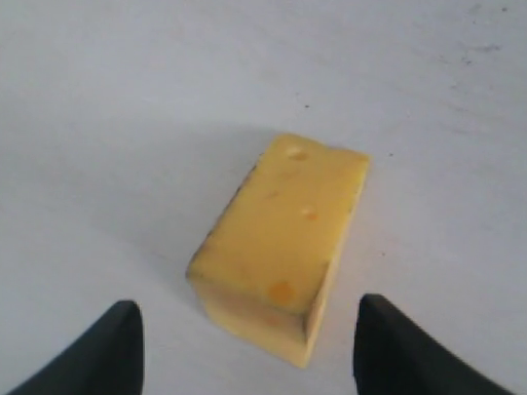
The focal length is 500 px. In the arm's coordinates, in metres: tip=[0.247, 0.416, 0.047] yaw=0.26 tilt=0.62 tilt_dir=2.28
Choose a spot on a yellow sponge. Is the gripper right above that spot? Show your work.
Yellow sponge: pixel (279, 245)
Where the gripper would land: (259, 330)
Offset right in the image ~ 0.007 m
Offset up in the image ~ 0.022 m
Image right, in the arm's axes = (cos(yaw), sin(yaw)) = (cos(0.26), sin(0.26)) = (0.966, 0.257)
Image up, in the arm's axes = (-sin(yaw), cos(yaw)) = (-0.257, 0.966)
Move = offset right * image right + offset up * image up = 0.007 * (0.966, 0.257) + 0.022 * (-0.257, 0.966) = (0.001, 0.023) m
New position = tip + move = (0.247, 0.416) + (0.001, 0.023) = (0.248, 0.439) m
Distance to move = sqrt(0.001**2 + 0.023**2) = 0.023 m
Lined up (within 0.02 m)? 0.023 >= 0.02, so no
